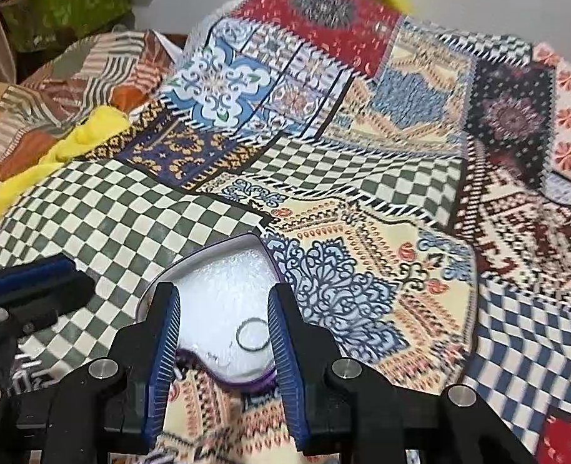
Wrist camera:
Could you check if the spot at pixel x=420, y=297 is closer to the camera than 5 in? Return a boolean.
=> False
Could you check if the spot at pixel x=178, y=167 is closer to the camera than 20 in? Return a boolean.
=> True
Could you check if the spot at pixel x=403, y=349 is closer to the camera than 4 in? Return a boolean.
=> False
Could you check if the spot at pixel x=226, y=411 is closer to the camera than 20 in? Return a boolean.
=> True
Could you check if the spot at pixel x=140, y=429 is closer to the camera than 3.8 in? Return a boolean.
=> True
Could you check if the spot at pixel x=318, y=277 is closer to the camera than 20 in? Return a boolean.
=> True
